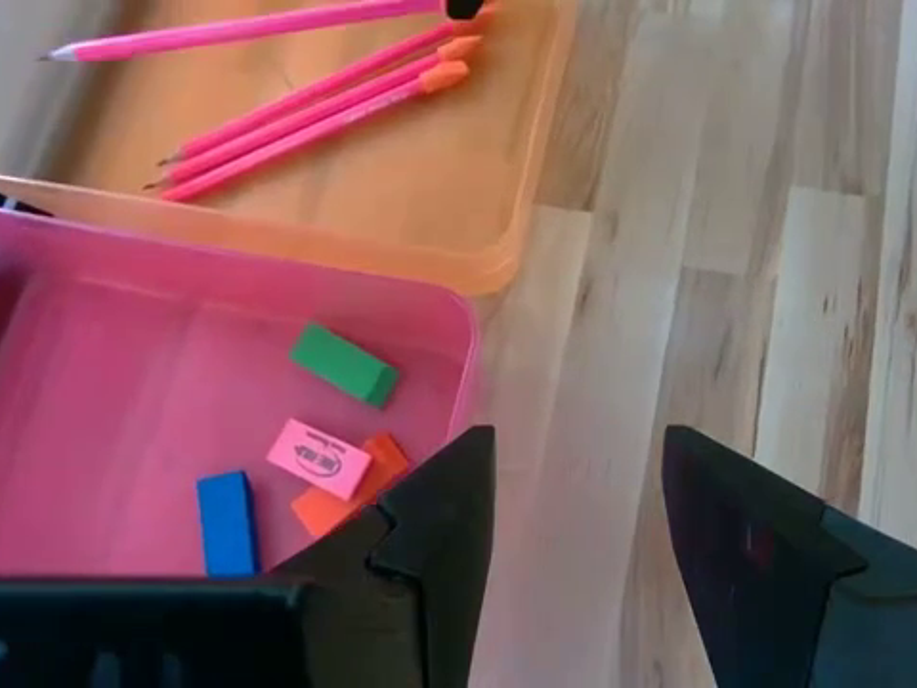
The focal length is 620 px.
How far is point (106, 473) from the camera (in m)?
0.280
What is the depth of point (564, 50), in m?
0.317
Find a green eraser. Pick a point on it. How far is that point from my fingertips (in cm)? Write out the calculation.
Where the fingertips would meet: pixel (590, 458), depth ~ 11.0 cm
Green eraser: pixel (327, 354), depth ~ 27.8 cm
Ahead = object depth - fingertip depth = 27.8 - 11.0 = 16.8 cm
Right of the fingertips ~ -10.3 cm
Down from the fingertips ~ -1.7 cm
Distance = sqrt(ahead**2 + right**2 + down**2) = sqrt(16.8**2 + (-10.3)**2 + (-1.7)**2) = 19.8 cm
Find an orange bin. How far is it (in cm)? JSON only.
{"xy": [400, 201], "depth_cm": 30.2}
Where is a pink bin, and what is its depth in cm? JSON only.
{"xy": [136, 388], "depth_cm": 28.9}
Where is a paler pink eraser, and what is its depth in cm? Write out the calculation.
Position in the image: (310, 455)
Opposite edges: (309, 480), (330, 435)
Span in the image = sqrt((330 - 309)**2 + (480 - 435)**2) = 50 px
Real span ~ 2.0 cm
Distance from the camera = focal length * real span / span in the image = 620 * 2.0 / 50 = 24.8 cm
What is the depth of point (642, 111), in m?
0.305
